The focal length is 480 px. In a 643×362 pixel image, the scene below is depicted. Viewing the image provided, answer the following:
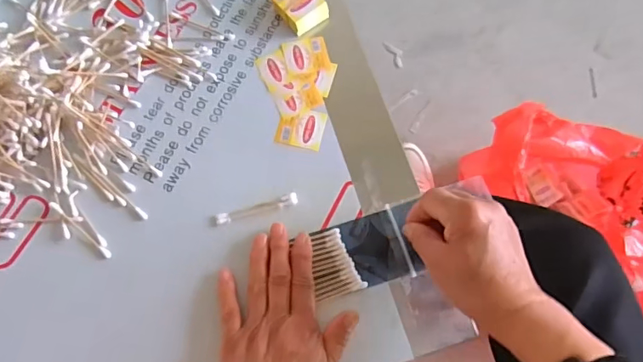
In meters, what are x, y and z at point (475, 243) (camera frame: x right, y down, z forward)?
(0.105, 0.042, 0.327)

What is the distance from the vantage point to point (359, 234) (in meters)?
0.426

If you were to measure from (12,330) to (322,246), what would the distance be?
27.3cm

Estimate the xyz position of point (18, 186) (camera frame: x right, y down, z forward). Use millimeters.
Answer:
(-275, 5, 435)

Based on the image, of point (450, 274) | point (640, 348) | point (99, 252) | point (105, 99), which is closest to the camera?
point (450, 274)

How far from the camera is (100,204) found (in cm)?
43.1

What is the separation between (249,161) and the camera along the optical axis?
445 millimetres

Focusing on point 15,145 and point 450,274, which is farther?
point 15,145

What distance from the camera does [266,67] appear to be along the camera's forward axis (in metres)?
0.478

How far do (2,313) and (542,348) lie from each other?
420 millimetres

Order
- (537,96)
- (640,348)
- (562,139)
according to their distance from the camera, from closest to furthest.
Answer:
(640,348) → (562,139) → (537,96)

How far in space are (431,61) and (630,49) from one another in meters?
0.418

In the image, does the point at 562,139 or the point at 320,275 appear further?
the point at 562,139

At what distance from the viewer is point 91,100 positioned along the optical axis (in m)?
0.450

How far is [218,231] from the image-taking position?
0.424m

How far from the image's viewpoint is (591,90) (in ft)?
3.260

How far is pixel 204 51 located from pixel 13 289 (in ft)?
0.903

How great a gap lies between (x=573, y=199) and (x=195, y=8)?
0.676 m

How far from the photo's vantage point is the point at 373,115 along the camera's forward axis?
0.462 meters

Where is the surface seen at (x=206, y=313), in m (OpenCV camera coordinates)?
(-0.097, 0.111, 0.406)

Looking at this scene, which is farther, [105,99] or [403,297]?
[105,99]

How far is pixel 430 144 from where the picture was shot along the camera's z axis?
0.947m

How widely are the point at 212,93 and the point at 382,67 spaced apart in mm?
589
